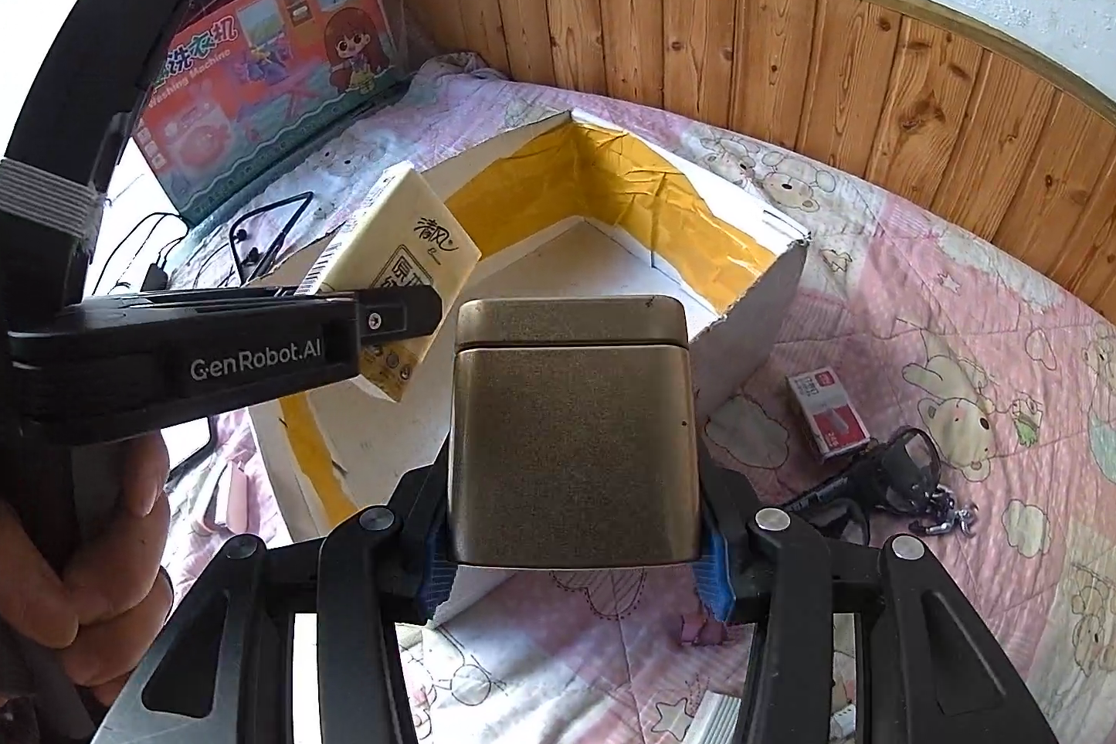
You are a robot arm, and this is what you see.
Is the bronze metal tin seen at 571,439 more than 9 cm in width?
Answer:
No
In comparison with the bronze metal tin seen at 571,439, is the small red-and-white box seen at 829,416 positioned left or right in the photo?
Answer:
right
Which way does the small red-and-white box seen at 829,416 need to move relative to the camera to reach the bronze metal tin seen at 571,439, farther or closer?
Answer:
closer
